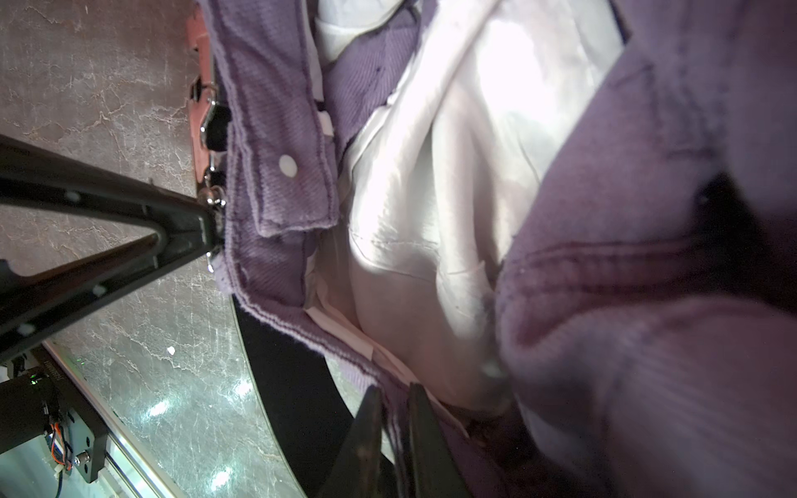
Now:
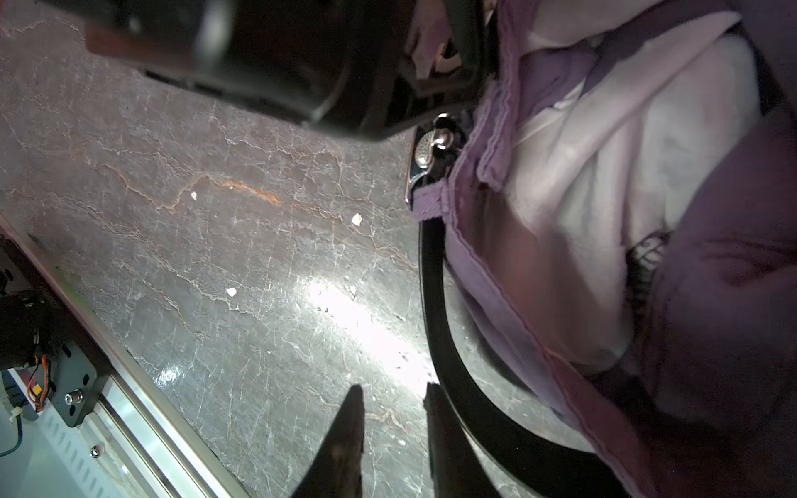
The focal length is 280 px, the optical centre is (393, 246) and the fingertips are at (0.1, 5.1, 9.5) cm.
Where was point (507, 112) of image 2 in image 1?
[251, 154]
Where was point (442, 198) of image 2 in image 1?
[224, 277]
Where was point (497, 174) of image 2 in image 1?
[282, 223]
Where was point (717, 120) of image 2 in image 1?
[558, 72]
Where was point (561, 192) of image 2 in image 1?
[406, 203]
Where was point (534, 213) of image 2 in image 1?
[372, 244]
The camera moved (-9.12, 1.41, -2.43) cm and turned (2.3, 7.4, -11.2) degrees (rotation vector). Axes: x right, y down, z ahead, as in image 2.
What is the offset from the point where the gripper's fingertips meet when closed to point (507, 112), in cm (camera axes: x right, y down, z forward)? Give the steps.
Match in image 1: (251, 154)
Lens distortion: small
Without the rotation = (251, 154) rotated by (-2.3, -7.4, 11.2) degrees = (226, 129)
Shift in x = 226 - 507 = -281 px
Pixels from centre = 226 - 393 = -167 px
Depth = (focal length * move right - pixels from centre * move ahead) / shift = (280 * (-9.12) - (-167) * (-2.43)) / (-281) = (-2553.6 - 405.81) / (-281) = -2959.41 / (-281) = 10.5 cm
Right of the camera: about 4.3 cm
Down from the camera: about -4.7 cm
From the fingertips = (right, down, depth) - fingertips = (4.3, -4.7, 10.5) - (0.1, 5.1, 9.5) = (4.2, -9.8, 1.0) cm
Between the fingers? no
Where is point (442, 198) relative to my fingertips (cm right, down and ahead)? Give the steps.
Match in image 1: (224, 277)
Lens distortion: small
Without the rotation = (224, 277) rotated by (-2.3, -7.4, 11.2) degrees = (165, 251)
Shift in x = 165 - 442 = -277 px
Pixels from centre = 165 - 393 = -228 px
Depth = (focal length * move right - pixels from centre * move ahead) / shift = (280 * (-9.12) - (-228) * (-2.43)) / (-277) = (-2553.6 - 554.04) / (-277) = -3107.64 / (-277) = 11.2 cm
Right of the camera = (x - centre x) * depth / focal length = (442 - 393) * 11.2 / 280 = 2.0 cm
Down from the camera = (y - centre y) * depth / focal length = (198 - 246) * 11.2 / 280 = -1.9 cm
From the fingertips = (right, down, depth) - fingertips = (2.0, -1.9, 11.2) - (0.1, 5.1, 9.5) = (1.9, -7.0, 1.7) cm
Between the fingers? no
